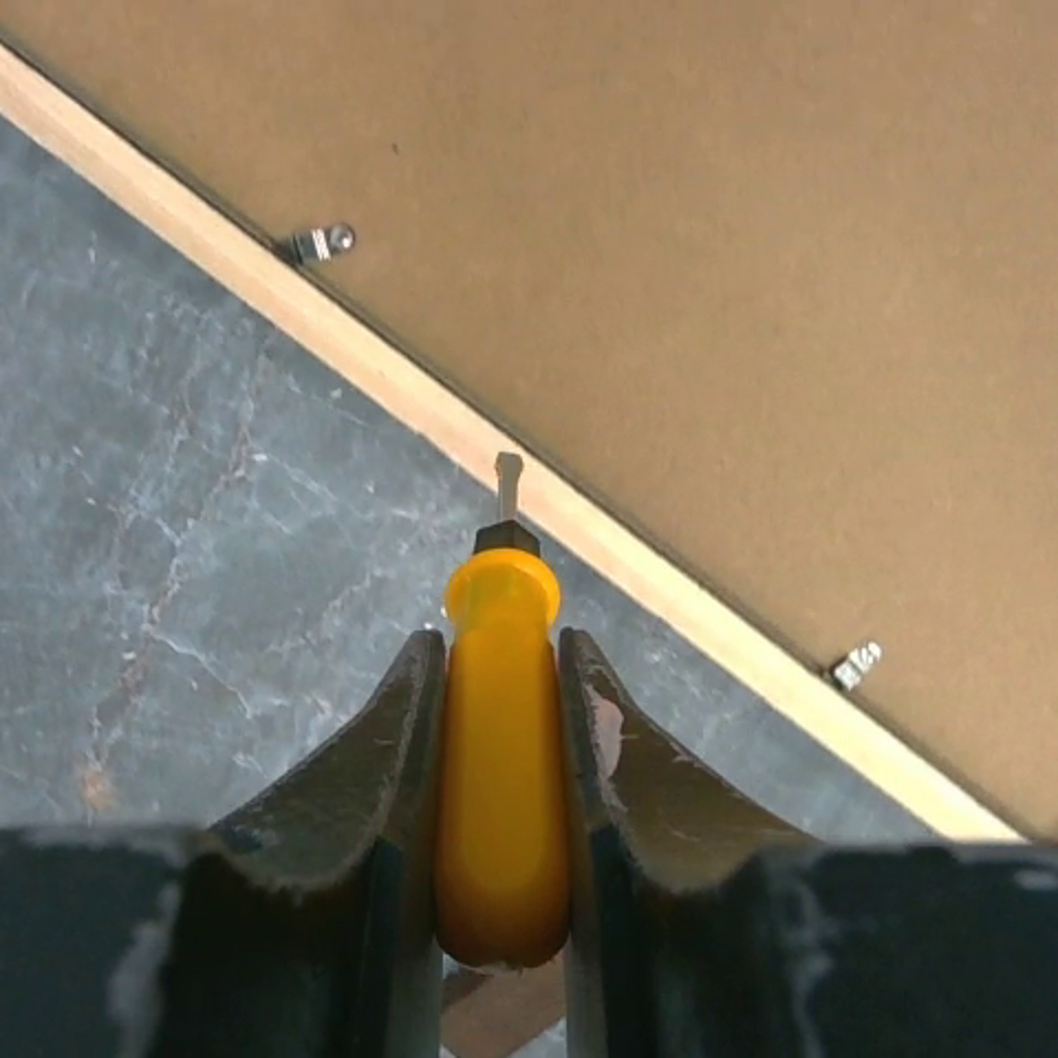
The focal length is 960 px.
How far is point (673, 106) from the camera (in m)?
0.24
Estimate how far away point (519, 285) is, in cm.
25.6
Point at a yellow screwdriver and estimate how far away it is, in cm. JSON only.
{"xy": [501, 772], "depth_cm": 11.0}
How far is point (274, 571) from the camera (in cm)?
29.4
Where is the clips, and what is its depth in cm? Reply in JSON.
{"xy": [320, 241], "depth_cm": 25.2}
